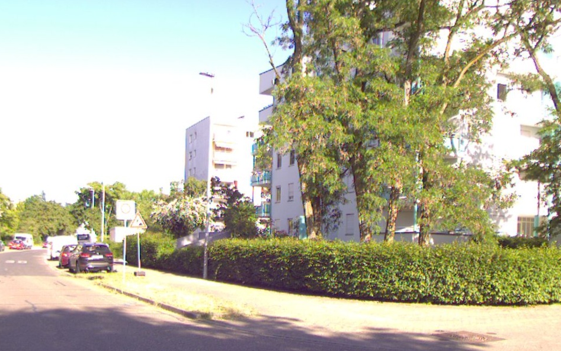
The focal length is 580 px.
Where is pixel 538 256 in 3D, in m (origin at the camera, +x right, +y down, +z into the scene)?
(6.87, 2.11, 15.98)

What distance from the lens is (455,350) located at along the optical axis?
945 cm

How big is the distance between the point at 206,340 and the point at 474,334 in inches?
197

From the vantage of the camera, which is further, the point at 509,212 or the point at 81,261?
the point at 509,212

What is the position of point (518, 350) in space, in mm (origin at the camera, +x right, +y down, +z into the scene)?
(3880, 2759, 9595)

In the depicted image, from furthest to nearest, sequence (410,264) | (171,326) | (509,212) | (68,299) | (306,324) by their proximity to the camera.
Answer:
(509,212) > (410,264) > (68,299) > (306,324) > (171,326)

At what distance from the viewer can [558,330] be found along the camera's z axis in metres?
11.5

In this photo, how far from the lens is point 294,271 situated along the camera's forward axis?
60.9 ft

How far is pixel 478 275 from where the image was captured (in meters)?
15.5

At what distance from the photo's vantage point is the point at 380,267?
1601 cm

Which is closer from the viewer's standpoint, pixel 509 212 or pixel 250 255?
pixel 250 255

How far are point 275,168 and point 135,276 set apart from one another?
29.1m

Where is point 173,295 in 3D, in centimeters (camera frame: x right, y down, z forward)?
(-294, 313, 1553)

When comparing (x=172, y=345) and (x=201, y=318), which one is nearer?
(x=172, y=345)

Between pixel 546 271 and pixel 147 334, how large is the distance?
11.4m

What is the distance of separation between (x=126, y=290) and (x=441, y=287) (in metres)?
9.65

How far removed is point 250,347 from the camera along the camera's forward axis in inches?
345

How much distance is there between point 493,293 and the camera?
15.7 meters

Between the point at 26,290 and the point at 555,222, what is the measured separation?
76.9 ft

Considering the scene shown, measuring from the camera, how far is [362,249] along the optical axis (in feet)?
53.4

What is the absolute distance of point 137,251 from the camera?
36.0m

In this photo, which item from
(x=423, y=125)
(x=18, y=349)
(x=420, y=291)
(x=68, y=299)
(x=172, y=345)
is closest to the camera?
(x=18, y=349)

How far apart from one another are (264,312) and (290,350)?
456cm
